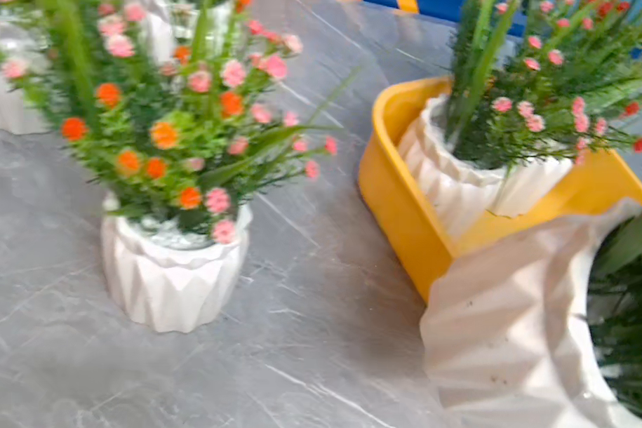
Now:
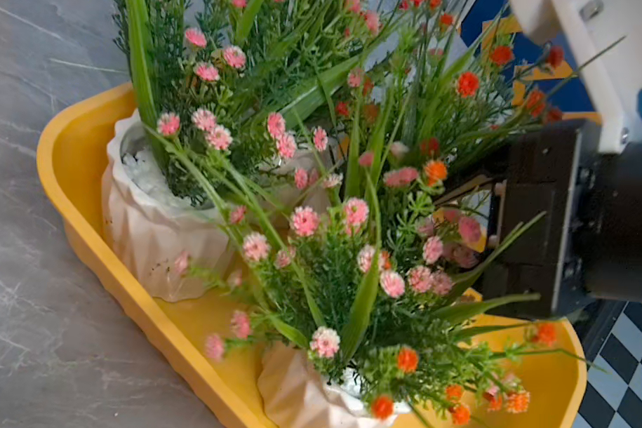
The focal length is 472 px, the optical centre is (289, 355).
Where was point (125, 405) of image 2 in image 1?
[377, 305]
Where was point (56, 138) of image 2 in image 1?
[385, 102]
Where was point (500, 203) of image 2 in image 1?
moved
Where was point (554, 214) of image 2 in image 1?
moved
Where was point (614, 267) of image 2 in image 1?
moved
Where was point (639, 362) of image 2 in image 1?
out of view
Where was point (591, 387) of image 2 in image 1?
out of view
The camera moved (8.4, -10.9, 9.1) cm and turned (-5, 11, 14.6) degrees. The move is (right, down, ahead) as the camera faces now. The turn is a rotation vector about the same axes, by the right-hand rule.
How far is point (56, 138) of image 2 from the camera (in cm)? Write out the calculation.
In image 1: (385, 102)
Lens distortion: small, but non-square pixels can throw off triangulation
Estimated depth ≈ 26.8 cm
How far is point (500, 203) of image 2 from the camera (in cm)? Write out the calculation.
In image 1: it moved, so can't triangulate
Estimated depth ≈ 19.0 cm
